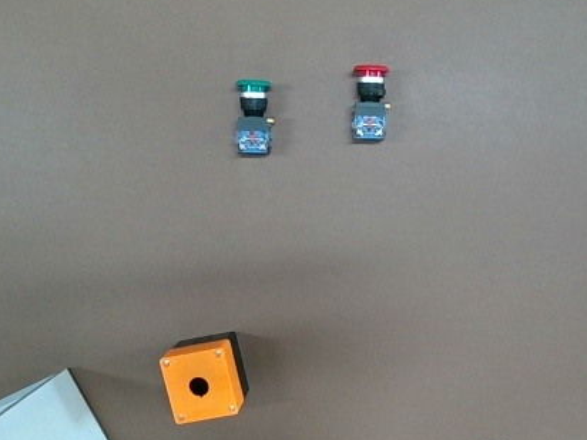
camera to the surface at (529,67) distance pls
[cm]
58.7 centimetres

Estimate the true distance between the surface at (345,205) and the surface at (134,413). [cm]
36.4 centimetres

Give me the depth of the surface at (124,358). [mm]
680 millimetres

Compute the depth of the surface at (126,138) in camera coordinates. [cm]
65.1 centimetres

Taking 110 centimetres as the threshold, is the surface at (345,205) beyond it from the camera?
no

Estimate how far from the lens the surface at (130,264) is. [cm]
66.6 centimetres

